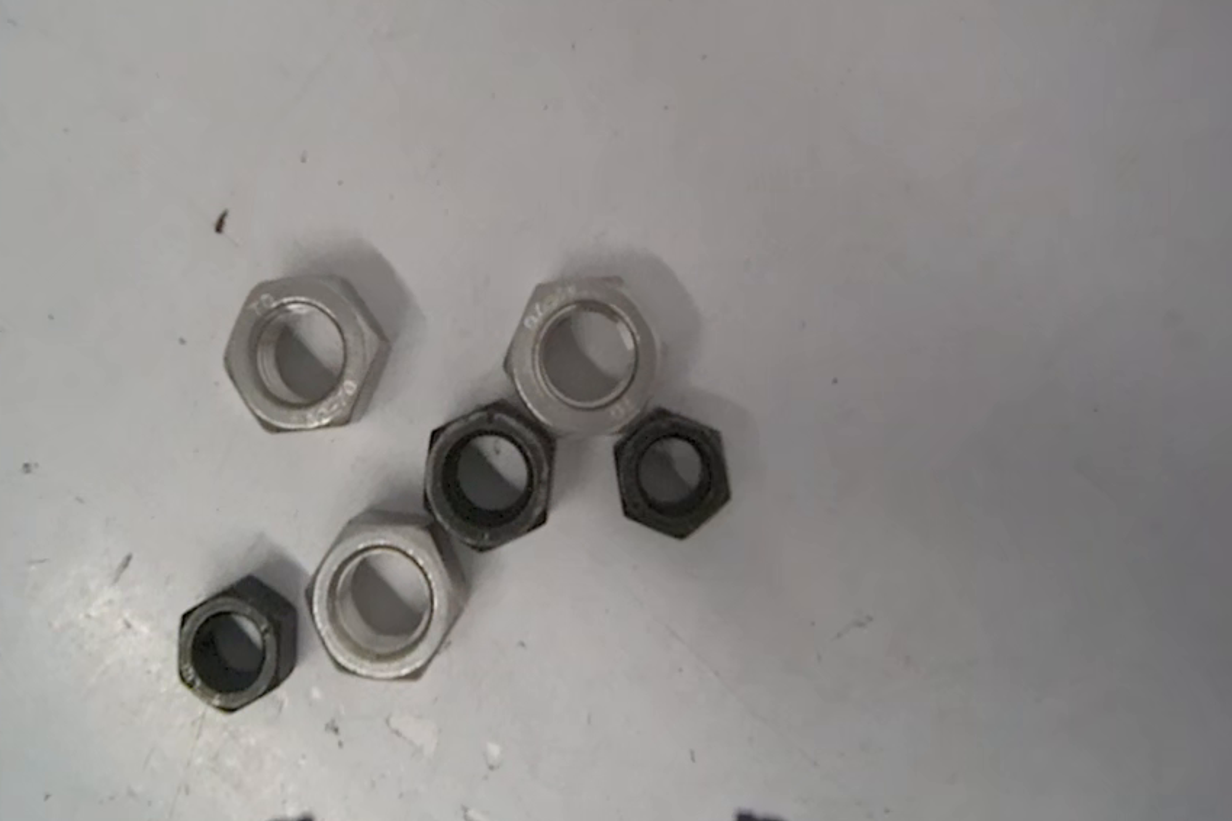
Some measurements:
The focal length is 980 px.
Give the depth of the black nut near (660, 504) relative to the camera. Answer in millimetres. 157 mm
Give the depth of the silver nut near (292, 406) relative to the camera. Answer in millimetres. 162 mm
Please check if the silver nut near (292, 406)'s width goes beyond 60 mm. No
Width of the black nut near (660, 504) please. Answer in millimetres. 17 mm
